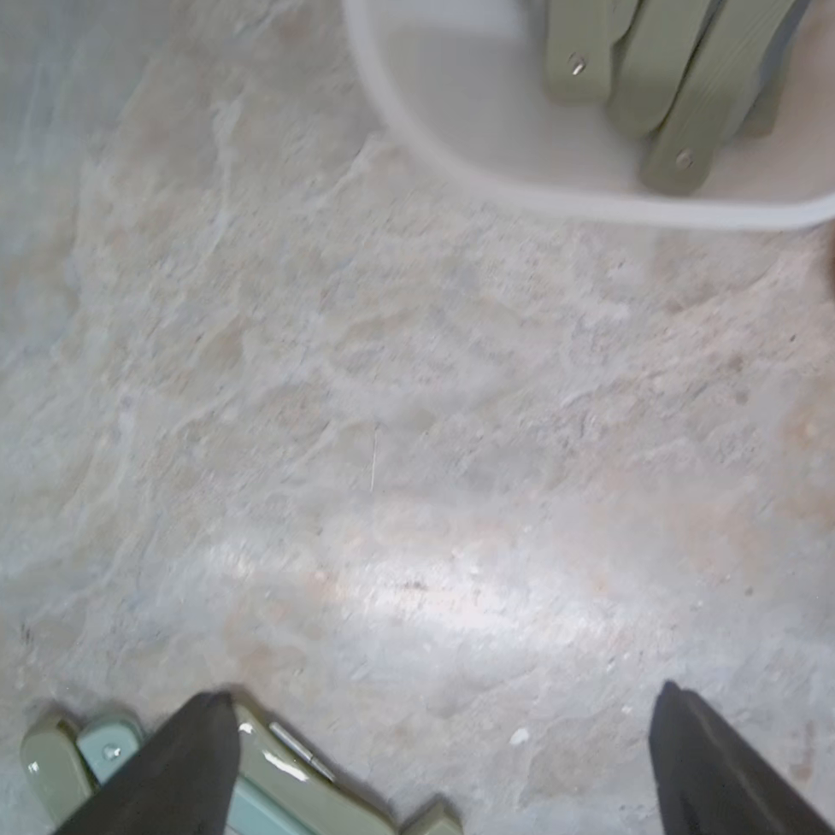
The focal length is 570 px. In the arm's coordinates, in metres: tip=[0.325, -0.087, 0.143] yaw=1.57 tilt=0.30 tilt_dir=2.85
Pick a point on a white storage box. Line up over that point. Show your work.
White storage box: at (438, 15)
Where the gripper would land: (421, 455)
Gap right in the image ≈ 0.008 m
Gap up in the image ≈ 0.145 m
Image right, in the arm's axes = (cos(yaw), sin(yaw)) = (cos(1.57), sin(1.57)) = (0.001, 1.000)
Image up, in the arm's axes = (-sin(yaw), cos(yaw)) = (-1.000, 0.001)
Move = gap right * image right + gap up * image up = 0.008 * (0.001, 1.000) + 0.145 * (-1.000, 0.001) = (-0.145, 0.008) m
Goal = tip + move = (0.325, -0.087) + (-0.145, 0.008) = (0.180, -0.079) m
Distance to move = sqrt((-0.145)^2 + 0.008^2) = 0.145 m
Lined up before the move (within 0.02 m)? 0.145 >= 0.02, so no
